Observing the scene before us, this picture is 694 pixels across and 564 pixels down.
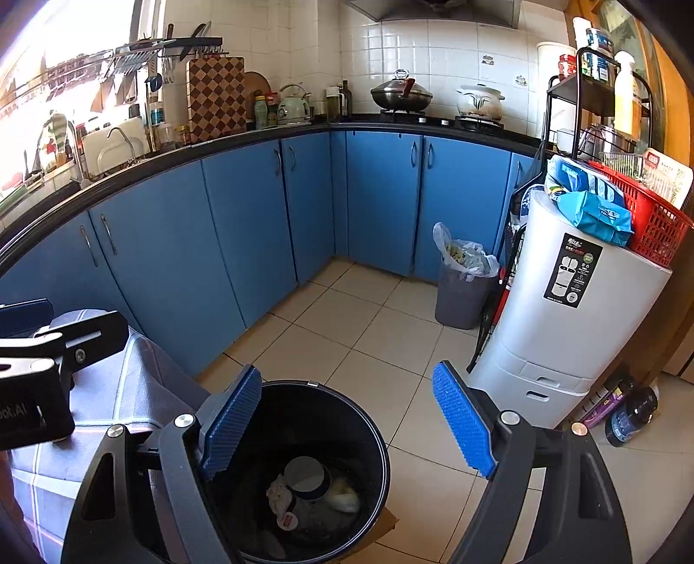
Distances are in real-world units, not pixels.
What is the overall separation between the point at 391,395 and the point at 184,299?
0.756 meters

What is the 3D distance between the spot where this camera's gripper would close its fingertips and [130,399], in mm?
241

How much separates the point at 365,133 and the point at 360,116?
604 millimetres

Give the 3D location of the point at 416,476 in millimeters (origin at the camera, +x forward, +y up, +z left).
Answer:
(621, -523, -201)

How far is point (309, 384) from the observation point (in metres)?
0.295

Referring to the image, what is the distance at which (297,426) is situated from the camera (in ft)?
1.176

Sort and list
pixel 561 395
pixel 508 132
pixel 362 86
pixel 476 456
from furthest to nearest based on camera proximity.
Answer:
pixel 362 86
pixel 508 132
pixel 561 395
pixel 476 456

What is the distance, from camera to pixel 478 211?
996 mm

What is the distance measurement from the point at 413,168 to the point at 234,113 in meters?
0.892

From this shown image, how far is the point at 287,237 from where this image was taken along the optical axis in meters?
1.117

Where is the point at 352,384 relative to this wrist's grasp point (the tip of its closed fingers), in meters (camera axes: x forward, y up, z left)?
(0.769, -0.277, -0.022)

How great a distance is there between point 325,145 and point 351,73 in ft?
2.569

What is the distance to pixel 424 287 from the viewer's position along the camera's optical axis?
133.7cm

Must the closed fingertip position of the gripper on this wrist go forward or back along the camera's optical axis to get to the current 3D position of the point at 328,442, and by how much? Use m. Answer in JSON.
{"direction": "forward", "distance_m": 0.252}

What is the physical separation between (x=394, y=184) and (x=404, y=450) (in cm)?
105.6

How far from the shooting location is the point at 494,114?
88.4cm

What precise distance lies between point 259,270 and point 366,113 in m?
1.247

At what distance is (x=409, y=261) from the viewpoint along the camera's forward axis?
4.288ft

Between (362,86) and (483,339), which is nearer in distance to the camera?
(483,339)

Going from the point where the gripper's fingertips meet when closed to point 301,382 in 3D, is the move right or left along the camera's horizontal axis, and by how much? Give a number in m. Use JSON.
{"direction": "left", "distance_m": 0.054}

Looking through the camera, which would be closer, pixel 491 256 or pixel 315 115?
pixel 491 256

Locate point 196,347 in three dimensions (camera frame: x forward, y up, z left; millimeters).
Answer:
(836, -188, 536)

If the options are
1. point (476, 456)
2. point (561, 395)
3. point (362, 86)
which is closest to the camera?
point (476, 456)

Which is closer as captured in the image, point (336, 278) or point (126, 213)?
point (126, 213)

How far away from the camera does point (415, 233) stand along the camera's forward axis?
3.961 ft

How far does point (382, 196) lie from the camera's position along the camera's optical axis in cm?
118.1

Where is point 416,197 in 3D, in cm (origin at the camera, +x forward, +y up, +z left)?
(110.0, 43.1, -30.9)
